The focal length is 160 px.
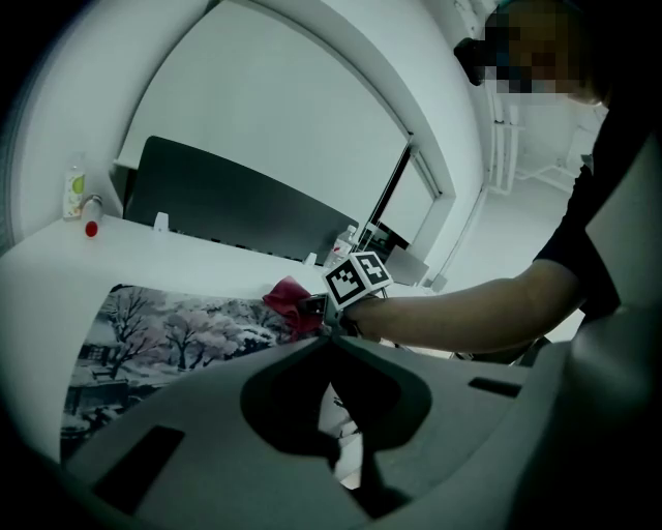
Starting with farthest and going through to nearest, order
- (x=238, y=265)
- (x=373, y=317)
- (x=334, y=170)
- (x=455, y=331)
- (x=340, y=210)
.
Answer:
1. (x=340, y=210)
2. (x=334, y=170)
3. (x=238, y=265)
4. (x=373, y=317)
5. (x=455, y=331)

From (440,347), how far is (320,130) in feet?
2.718

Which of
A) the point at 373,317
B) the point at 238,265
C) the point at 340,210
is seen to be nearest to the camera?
the point at 373,317

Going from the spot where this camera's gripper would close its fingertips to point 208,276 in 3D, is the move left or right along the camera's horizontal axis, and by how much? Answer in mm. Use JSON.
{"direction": "left", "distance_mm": 281}

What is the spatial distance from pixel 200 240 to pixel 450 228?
2202 millimetres

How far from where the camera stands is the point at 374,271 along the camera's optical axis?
23.4 cm

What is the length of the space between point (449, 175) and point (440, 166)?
13.2 cm

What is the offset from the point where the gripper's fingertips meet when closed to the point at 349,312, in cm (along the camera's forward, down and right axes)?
(13.2, 2.6, 2.2)

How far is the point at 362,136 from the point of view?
2.227 feet

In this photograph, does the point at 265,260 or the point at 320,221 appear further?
the point at 320,221

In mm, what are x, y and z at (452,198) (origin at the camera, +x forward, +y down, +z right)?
(1325, -675, 1279)

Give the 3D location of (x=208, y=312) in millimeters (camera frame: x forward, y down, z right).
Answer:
(224, 86, -212)

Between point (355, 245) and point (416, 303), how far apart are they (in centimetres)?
88.7

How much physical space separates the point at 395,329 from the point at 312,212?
1.540 ft

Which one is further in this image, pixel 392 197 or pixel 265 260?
pixel 392 197

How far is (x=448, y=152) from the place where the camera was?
0.905 metres

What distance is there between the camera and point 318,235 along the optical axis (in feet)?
1.999

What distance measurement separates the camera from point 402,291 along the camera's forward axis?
103.6 centimetres

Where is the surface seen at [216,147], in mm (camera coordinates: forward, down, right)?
(414, -418, -412)

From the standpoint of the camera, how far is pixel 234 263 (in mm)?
398

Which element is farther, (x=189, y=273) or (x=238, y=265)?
(x=238, y=265)

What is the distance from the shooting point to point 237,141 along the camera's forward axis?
1.449 feet

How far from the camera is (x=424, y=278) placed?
5.919ft

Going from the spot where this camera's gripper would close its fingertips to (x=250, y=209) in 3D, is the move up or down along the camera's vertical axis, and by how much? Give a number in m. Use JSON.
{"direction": "up", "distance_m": 0.216}

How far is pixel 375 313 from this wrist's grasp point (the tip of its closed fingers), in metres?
0.127

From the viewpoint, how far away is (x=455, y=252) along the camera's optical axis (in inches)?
83.45

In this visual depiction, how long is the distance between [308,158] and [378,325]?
704 mm
